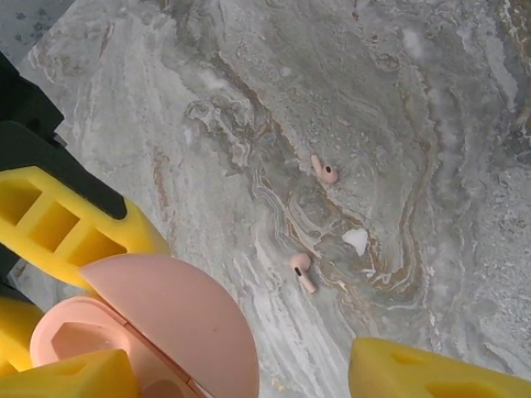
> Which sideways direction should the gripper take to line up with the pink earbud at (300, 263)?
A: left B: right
B
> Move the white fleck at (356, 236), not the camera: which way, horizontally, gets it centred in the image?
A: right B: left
B
